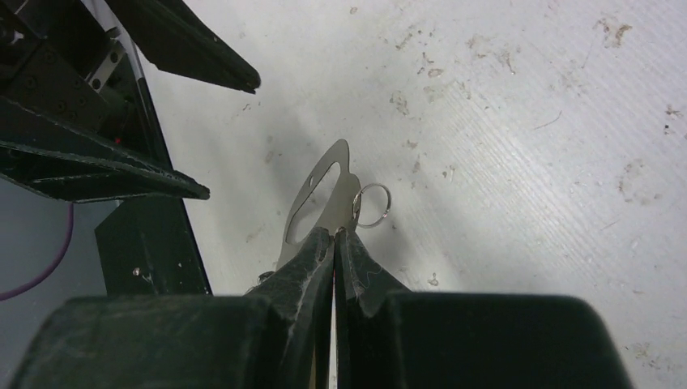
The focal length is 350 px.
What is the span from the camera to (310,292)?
8.0 centimetres

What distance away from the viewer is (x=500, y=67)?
234mm

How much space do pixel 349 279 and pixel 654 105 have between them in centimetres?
21.1

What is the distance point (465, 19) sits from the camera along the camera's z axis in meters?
0.251

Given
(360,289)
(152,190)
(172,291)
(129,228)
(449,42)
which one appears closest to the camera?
(360,289)

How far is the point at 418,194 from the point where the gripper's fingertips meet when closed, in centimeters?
11.1

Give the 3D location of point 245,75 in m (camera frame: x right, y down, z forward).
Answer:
(-0.053, -0.065, 0.194)

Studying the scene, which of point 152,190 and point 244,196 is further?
point 244,196

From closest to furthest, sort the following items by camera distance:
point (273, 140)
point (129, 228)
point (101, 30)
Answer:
point (101, 30)
point (273, 140)
point (129, 228)

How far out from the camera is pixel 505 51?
0.767 feet

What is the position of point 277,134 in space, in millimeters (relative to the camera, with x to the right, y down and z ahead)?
(-56, -53, 312)

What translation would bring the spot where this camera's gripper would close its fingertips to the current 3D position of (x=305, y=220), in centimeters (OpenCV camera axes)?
(-2.6, 0.3, 13.2)

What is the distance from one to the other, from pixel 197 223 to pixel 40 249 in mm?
292

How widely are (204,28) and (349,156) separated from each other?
0.432 feet

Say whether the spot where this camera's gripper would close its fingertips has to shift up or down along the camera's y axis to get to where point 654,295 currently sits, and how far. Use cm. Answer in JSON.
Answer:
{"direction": "down", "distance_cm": 3.4}

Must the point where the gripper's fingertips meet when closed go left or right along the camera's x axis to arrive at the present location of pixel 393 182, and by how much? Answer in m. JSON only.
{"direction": "right", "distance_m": 0.041}

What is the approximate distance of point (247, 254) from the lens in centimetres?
30.2

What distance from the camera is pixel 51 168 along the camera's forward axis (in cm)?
16.2

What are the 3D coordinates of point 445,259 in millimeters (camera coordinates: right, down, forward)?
(67, 43, 227)

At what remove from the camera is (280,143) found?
30.8 cm

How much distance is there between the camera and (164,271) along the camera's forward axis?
1.130 ft

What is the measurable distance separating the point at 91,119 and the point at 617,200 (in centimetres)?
29.2

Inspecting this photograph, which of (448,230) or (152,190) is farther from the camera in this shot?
(448,230)

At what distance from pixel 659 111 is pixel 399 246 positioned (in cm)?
16.5

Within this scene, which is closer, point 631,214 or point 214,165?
point 631,214

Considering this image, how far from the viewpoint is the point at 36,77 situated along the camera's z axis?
158mm

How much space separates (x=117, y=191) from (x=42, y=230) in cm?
40.9
